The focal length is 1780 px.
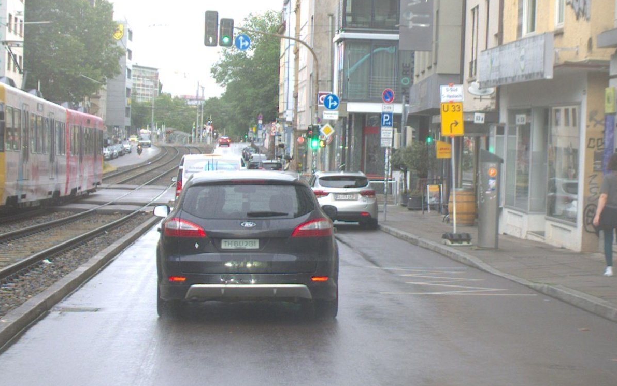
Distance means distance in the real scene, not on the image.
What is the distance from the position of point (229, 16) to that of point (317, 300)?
48.5 metres

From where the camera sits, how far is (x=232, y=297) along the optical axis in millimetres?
16418

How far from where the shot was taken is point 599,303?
19.5 m

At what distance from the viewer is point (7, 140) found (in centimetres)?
4306

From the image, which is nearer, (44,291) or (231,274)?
(231,274)

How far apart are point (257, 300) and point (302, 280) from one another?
18.0 inches

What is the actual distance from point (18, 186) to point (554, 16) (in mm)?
14363

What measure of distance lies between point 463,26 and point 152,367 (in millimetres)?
38690

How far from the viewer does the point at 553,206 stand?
36.1 meters

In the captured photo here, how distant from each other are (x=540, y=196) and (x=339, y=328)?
2285cm

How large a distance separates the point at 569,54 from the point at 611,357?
16.5m

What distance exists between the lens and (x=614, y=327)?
58.4 feet

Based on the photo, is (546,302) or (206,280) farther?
(546,302)

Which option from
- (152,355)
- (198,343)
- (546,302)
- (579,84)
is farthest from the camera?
(579,84)

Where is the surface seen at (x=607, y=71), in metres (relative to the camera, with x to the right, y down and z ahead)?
(5.04, -2.03, 30.03)

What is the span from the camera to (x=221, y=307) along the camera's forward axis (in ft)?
55.3

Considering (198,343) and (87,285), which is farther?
(87,285)

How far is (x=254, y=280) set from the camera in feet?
54.1

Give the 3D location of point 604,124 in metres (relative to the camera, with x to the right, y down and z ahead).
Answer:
(5.08, -1.17, 30.56)

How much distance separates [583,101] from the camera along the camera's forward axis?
3219 centimetres

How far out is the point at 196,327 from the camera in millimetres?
16907

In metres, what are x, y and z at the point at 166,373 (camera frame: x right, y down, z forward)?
(-1.08, 1.36, 13.44)

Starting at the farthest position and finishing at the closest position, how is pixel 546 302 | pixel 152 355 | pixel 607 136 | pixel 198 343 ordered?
pixel 607 136 > pixel 546 302 > pixel 198 343 > pixel 152 355
